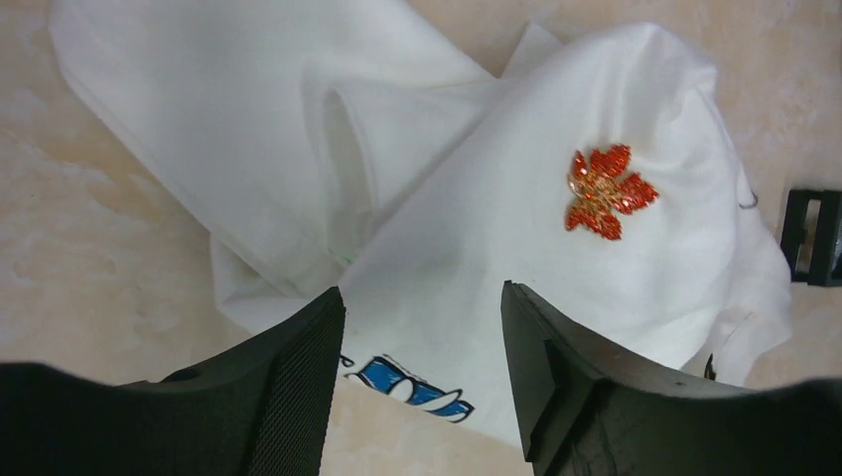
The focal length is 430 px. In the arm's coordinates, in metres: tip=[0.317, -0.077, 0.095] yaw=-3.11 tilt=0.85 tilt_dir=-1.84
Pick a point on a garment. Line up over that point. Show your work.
Garment: at (363, 163)
Going straight down, the gripper lands at: (405, 280)
Gap right in the picture: about -0.016 m
Gap up in the picture: about 0.048 m
Picture right, in the arm's axes = (cos(yaw), sin(yaw)) = (cos(-3.11), sin(-3.11)) = (-1.000, -0.032)
Picture up, in the arm's axes = (-sin(yaw), cos(yaw)) = (0.032, -1.000)
Move = gap right * picture right + gap up * picture up = -0.016 * (-1.000, -0.032) + 0.048 * (0.032, -1.000) = (0.018, -0.047) m
New position = tip + move = (0.317, -0.077) + (0.018, -0.047) = (0.335, -0.124) m
Distance to move = sqrt(0.018^2 + (-0.047)^2) = 0.050 m
Lined up before the move (within 0.02 m)? 0.050 >= 0.02, so no
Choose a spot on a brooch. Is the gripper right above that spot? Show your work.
Brooch: at (609, 188)
Going straight down, the gripper lands at: (405, 280)
Gap right in the picture: about 0.099 m
Gap up in the picture: about 0.039 m
Picture right, in the arm's axes = (cos(yaw), sin(yaw)) = (cos(-3.11), sin(-3.11)) = (-1.000, -0.032)
Picture up, in the arm's axes = (-sin(yaw), cos(yaw)) = (0.032, -1.000)
Move = gap right * picture right + gap up * picture up = 0.099 * (-1.000, -0.032) + 0.039 * (0.032, -1.000) = (-0.098, -0.042) m
New position = tip + move = (0.317, -0.077) + (-0.098, -0.042) = (0.219, -0.119) m
Distance to move = sqrt((-0.098)^2 + (-0.042)^2) = 0.107 m
Lined up (within 0.02 m)? 0.107 >= 0.02, so no
